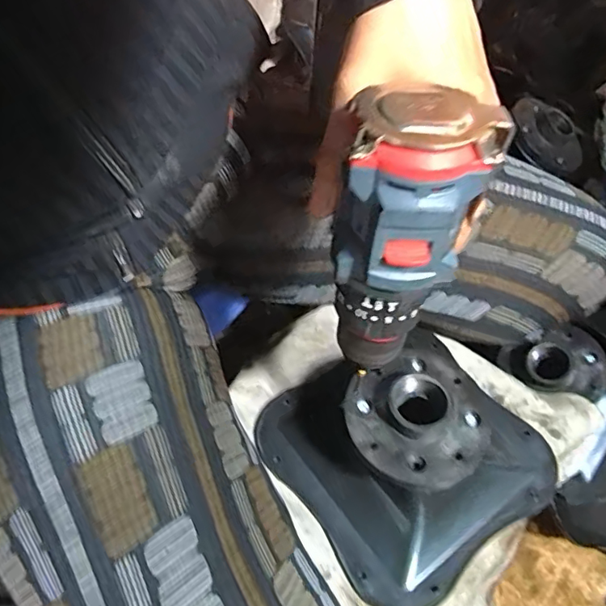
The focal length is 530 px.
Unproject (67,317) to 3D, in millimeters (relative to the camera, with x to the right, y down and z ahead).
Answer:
(-157, 10, 347)

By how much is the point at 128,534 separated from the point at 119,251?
6.21 inches

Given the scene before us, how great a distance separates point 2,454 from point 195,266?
0.630 feet

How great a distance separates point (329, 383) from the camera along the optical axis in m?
0.451

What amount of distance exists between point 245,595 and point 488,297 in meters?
0.287

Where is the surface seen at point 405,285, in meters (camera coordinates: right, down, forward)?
(0.045, -0.008, 0.235)

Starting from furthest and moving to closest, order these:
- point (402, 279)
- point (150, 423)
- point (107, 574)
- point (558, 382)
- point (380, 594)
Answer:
point (558, 382) > point (380, 594) > point (150, 423) > point (107, 574) > point (402, 279)

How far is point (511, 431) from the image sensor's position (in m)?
0.425

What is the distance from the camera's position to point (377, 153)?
0.200 metres

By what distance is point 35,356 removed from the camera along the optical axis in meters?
0.325

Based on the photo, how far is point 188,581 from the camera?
0.263m

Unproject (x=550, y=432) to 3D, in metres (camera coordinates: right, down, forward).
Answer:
(0.201, 0.106, 0.432)

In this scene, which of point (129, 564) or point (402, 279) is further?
point (129, 564)

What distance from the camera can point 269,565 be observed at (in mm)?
291

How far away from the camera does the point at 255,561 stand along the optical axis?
0.286 meters

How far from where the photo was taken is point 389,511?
377 millimetres

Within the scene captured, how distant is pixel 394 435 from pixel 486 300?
148mm

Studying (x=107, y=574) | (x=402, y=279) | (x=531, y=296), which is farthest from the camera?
(x=531, y=296)

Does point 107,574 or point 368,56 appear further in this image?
point 107,574

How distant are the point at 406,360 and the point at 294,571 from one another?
0.539ft

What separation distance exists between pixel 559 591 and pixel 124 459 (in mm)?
517

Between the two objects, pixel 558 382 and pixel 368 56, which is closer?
pixel 368 56

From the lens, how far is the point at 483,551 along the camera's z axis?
37.9 cm
